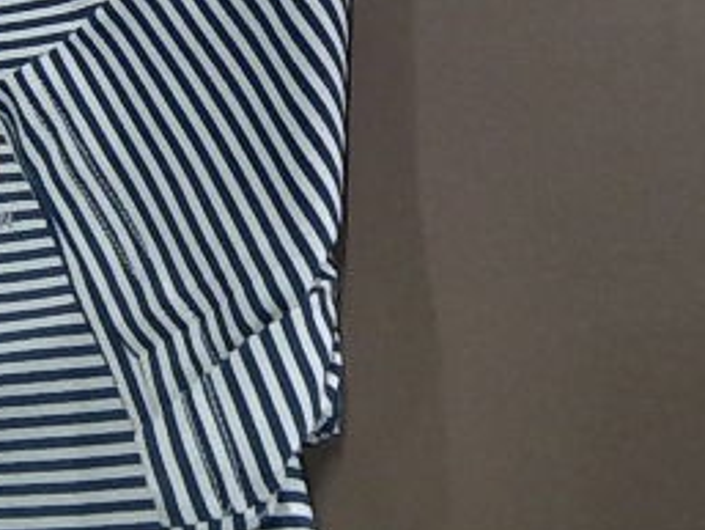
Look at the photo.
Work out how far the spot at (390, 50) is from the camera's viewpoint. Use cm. Estimated at 36.4 centimeters.
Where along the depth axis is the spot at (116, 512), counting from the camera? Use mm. Maybe 364 millimeters.
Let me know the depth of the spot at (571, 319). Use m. Roughly 0.333 meters from the viewpoint.
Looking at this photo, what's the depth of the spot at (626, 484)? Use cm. The camera is 32.2 centimeters from the spot at (626, 484).
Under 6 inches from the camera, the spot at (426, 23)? No
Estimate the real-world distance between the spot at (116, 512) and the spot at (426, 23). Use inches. ~6.4 inches
